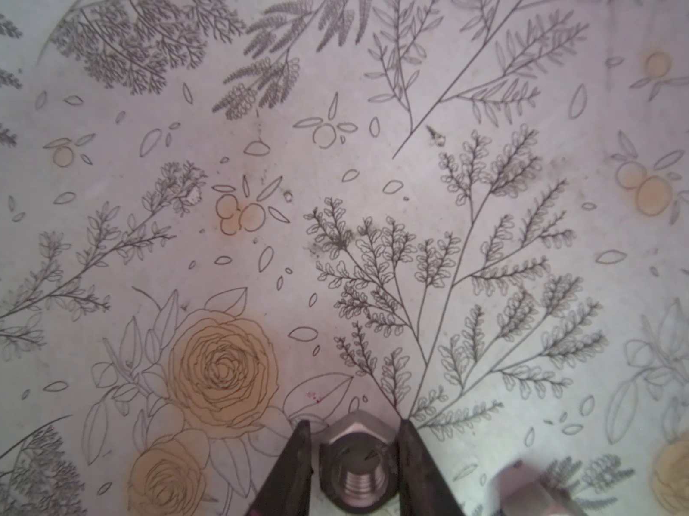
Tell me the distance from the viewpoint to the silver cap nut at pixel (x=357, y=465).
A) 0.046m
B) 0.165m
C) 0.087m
C
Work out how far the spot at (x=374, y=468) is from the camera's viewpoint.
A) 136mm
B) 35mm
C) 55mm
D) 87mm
D
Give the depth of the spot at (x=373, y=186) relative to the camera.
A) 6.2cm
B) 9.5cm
B
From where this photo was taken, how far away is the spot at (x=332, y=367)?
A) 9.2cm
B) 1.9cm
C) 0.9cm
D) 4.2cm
A
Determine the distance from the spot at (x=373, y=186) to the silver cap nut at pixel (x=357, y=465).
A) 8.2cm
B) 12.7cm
A
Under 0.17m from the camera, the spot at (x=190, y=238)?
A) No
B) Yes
B
